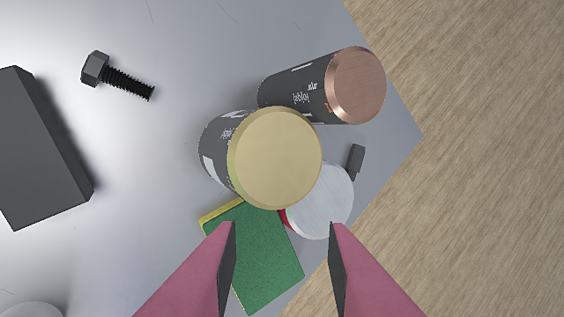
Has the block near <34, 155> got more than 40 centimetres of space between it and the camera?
No
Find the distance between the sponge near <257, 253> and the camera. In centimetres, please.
Approximately 31.2 centimetres
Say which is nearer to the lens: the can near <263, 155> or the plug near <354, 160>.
The can
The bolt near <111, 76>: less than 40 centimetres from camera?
Yes
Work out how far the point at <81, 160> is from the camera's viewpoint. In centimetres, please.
Approximately 26.1 centimetres
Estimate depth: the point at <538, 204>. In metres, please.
Approximately 2.006 metres
